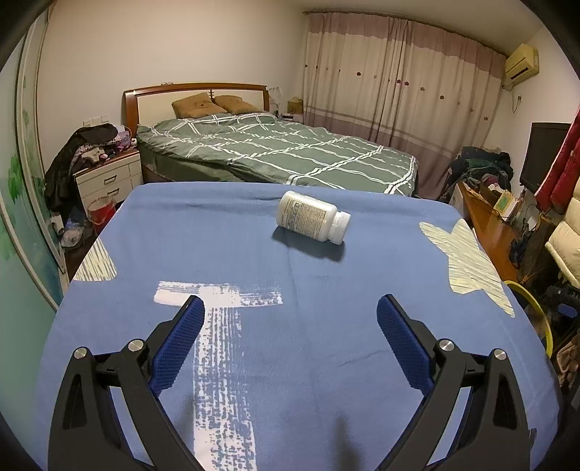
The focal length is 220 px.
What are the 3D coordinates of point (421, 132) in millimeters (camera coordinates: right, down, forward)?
(1708, -1370, 2262)

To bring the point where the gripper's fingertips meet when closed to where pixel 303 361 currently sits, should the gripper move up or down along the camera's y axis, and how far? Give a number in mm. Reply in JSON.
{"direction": "down", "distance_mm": 54}

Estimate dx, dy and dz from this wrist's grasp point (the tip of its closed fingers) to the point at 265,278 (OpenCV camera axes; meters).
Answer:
(-0.021, 0.001, 0.075)

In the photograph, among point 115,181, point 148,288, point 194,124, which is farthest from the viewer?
point 194,124

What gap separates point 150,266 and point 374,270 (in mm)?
236

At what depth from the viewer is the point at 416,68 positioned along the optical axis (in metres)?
1.869

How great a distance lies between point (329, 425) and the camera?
10.6 centimetres

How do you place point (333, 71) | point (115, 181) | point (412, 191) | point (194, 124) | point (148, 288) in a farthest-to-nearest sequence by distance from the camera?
point (333, 71) → point (194, 124) → point (115, 181) → point (412, 191) → point (148, 288)

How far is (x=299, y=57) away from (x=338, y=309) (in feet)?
12.478

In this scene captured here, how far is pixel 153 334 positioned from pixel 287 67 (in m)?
3.651

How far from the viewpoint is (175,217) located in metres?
0.255

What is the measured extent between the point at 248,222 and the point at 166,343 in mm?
207

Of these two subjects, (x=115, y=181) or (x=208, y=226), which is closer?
(x=208, y=226)

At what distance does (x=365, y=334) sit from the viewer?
167 mm

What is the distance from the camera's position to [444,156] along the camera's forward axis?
7.150 feet

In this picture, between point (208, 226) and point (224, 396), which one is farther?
point (208, 226)

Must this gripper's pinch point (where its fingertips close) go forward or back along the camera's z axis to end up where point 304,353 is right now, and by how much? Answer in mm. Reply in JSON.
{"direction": "forward", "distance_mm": 21}

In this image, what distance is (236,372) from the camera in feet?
0.434

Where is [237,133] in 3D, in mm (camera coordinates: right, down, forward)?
(-396, -833, 1584)

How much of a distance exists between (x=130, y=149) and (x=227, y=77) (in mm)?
1468

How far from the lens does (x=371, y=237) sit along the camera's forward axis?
27.6 centimetres

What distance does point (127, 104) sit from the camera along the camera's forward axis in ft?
4.351

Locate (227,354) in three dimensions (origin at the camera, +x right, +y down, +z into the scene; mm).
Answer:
(-44, 83, 142)

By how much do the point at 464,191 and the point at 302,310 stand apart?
6.474 ft

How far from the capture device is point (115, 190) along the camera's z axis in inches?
53.23

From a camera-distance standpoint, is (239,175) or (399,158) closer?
(239,175)

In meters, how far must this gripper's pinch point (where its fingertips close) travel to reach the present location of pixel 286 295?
0.064
